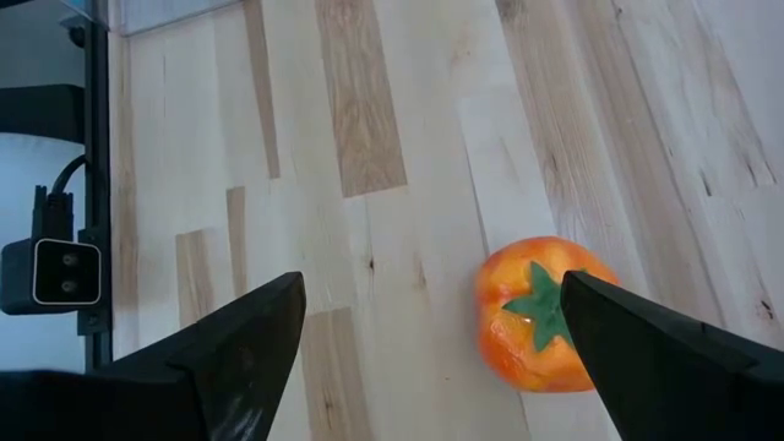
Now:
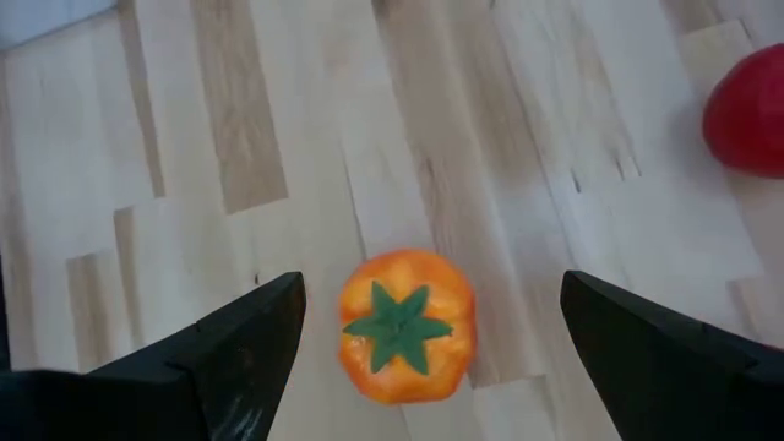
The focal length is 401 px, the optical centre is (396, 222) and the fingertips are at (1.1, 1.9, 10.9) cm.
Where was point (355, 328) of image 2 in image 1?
[515, 307]
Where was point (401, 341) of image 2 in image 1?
[558, 323]
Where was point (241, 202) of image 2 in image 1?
[359, 187]
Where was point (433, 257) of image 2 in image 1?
[578, 246]
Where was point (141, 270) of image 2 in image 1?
[251, 248]
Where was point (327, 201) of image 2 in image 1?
[448, 191]
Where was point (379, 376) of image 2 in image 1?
[539, 357]
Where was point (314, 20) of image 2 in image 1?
[437, 20]
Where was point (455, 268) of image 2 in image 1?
[599, 258]
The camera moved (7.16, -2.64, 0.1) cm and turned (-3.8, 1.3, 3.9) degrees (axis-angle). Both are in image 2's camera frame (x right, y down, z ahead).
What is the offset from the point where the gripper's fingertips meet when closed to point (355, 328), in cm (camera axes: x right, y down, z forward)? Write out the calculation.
In image 1: (515, 307)
Lens distortion: small
Without the rotation = (515, 307) rotated by (3.8, -1.3, -3.9) degrees = (508, 271)
Shift in x = 508 - 355 = 153 px
Pixels from centre = 508 - 396 = 112 px
Depth = (focal length * move right - pixels from centre * move ahead) / shift = (401 * 7.16 - 112 * 0.1) / 153 = (2871.16 - 11.2) / 153 = 2859.96 / 153 = 18.7 cm
Right of the camera = (x - centre x) * depth / focal length = (355 - 396) * 18.7 / 401 = -1.9 cm
Down from the camera = (y - centre y) * depth / focal length = (328 - 222) * 18.7 / 401 = 4.9 cm
From the fingertips = (right, down, depth) - fingertips = (-1.9, 4.9, 18.7) - (1.1, 1.9, 10.9) = (-3.0, 3.0, 7.8) cm
Between the fingers? no
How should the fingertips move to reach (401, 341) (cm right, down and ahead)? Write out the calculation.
In image 1: (558, 323)
Lens distortion: small
Without the rotation = (558, 323) rotated by (3.8, -1.3, -3.9) degrees = (551, 284)
Shift in x = 551 - 401 = 150 px
Pixels from centre = 551 - 396 = 155 px
Depth = (focal length * move right - pixels from centre * move ahead) / shift = (401 * 7.16 - 155 * 0.1) / 150 = (2871.16 - 15.5) / 150 = 2855.66 / 150 = 19.0 cm
Right of the camera = (x - centre x) * depth / focal length = (401 - 396) * 19.0 / 401 = 0.2 cm
Down from the camera = (y - centre y) * depth / focal length = (341 - 222) * 19.0 / 401 = 5.6 cm
From the fingertips = (right, down, depth) - fingertips = (0.2, 5.6, 19.0) - (1.1, 1.9, 10.9) = (-0.9, 3.7, 8.1) cm
Between the fingers? no
